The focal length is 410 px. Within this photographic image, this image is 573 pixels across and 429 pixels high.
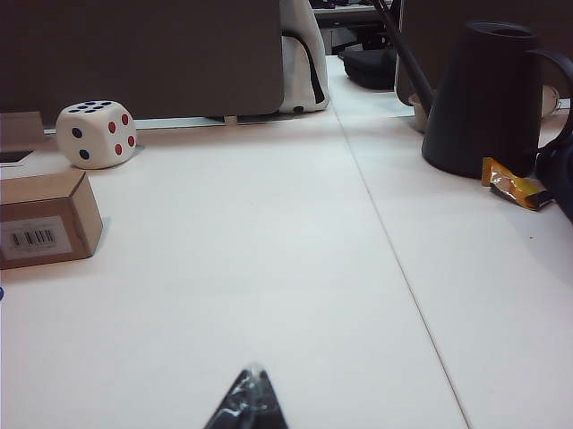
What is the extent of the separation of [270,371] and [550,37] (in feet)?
2.272

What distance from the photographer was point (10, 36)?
65.5 cm

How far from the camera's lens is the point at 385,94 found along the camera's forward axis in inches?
35.71

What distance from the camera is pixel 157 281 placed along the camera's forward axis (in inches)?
14.29

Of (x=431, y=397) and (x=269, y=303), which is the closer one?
(x=431, y=397)

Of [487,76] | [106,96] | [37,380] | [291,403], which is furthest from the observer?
[106,96]

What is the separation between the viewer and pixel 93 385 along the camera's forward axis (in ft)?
0.884

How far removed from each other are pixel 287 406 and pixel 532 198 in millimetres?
360

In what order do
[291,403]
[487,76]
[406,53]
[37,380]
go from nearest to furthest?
[291,403]
[37,380]
[487,76]
[406,53]

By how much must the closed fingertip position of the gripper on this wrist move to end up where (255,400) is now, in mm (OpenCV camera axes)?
(1, 5, -3)

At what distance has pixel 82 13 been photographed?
64.2 centimetres

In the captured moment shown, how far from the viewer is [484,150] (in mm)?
498

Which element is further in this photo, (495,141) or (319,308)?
(495,141)

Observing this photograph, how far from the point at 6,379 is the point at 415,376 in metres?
0.274

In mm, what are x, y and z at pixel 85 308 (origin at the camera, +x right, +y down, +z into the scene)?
(-169, 79, 336)

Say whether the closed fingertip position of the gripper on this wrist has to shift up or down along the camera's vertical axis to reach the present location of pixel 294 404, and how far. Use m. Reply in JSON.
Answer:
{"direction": "down", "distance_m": 0.081}

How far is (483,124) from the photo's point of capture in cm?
48.9

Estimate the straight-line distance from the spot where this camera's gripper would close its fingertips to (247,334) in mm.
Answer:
215

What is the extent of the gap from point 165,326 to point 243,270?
0.280 feet

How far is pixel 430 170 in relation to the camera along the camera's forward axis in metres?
0.547

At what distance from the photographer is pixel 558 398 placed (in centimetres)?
24.6

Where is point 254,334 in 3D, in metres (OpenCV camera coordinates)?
(-0.027, 0.090, 0.302)

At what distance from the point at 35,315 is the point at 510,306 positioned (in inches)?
14.86

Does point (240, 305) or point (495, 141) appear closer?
point (240, 305)

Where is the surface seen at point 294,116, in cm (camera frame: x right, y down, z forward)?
(0.5, -18.8, 79.0)

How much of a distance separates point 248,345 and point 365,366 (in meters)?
0.083

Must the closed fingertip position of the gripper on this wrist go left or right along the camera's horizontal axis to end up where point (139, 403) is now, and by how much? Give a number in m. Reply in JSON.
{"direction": "left", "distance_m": 0.087}
